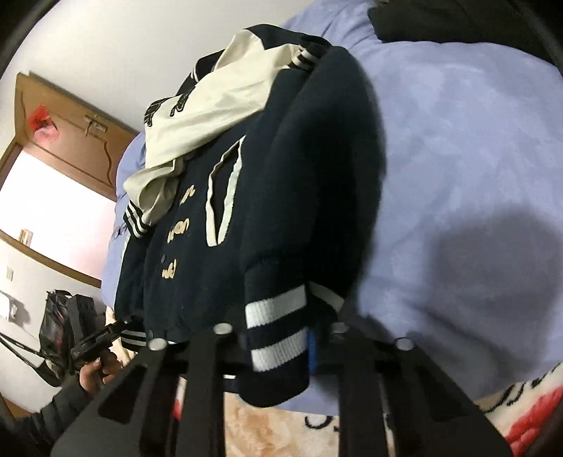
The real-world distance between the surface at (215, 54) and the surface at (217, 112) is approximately 37.8 centimeters.
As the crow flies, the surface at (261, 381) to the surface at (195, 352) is 2.7 centimeters.
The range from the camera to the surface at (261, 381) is 6.7 centimeters.
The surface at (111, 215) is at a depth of 217.6 centimeters.
